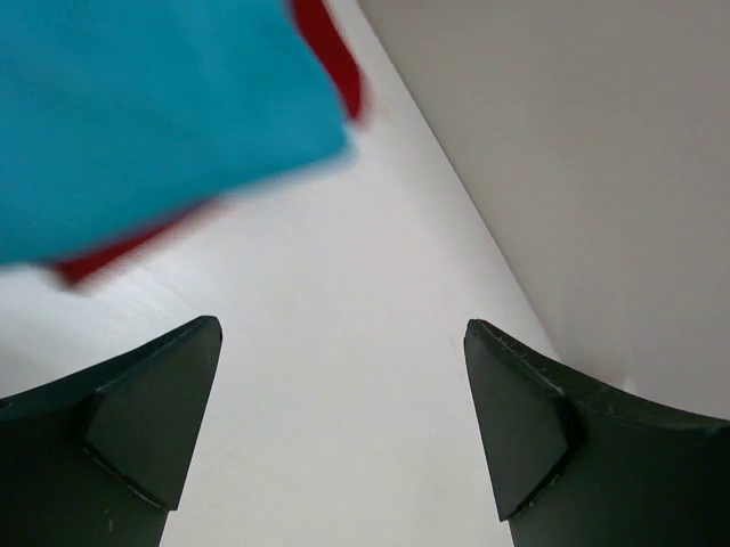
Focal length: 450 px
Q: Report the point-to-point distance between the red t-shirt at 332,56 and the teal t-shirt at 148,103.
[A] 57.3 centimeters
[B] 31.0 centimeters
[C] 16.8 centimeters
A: C
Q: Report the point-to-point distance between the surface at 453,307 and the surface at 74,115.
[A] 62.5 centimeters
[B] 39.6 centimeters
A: B
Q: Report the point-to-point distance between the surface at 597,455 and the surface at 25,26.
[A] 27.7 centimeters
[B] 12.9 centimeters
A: A
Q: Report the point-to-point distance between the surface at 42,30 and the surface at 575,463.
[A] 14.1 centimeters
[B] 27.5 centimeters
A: B
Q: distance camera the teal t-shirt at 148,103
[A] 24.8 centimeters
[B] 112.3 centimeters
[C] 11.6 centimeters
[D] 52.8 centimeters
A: A
